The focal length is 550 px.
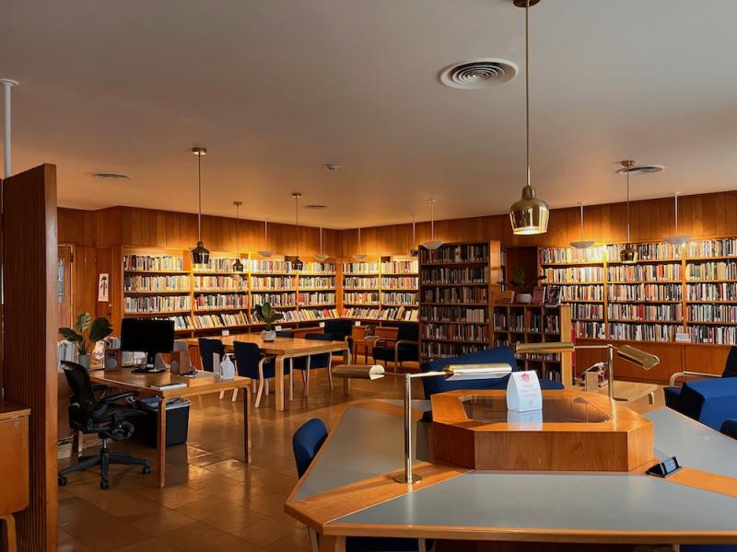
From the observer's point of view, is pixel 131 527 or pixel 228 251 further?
pixel 228 251

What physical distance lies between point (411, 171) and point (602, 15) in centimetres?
372

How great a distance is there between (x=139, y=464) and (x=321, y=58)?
11.8 ft

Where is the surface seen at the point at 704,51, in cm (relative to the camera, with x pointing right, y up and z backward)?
(196, 131, -320)

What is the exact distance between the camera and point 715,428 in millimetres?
4059

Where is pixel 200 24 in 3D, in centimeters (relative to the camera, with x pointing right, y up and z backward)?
(-86, 129, -281)

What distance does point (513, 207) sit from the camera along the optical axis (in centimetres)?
273

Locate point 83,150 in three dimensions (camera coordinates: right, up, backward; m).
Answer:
(-2.79, 1.23, -5.36)

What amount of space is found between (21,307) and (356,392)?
535 centimetres

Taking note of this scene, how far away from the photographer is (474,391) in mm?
3389

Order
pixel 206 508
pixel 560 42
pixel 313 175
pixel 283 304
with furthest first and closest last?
pixel 283 304
pixel 313 175
pixel 206 508
pixel 560 42

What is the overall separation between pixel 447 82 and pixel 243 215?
718cm

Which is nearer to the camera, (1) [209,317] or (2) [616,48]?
(2) [616,48]

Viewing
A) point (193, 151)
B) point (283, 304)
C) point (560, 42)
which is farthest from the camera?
point (283, 304)

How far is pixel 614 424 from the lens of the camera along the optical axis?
2.34m

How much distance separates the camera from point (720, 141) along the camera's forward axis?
17.1ft

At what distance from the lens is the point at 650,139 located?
5.10 m

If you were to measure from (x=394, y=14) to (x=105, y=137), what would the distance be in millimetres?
3291

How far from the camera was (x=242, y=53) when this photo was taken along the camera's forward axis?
3.17 metres

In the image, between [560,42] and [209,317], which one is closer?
[560,42]

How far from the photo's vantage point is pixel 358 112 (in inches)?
167

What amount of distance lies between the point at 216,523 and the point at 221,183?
456 centimetres

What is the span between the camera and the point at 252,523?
142 inches
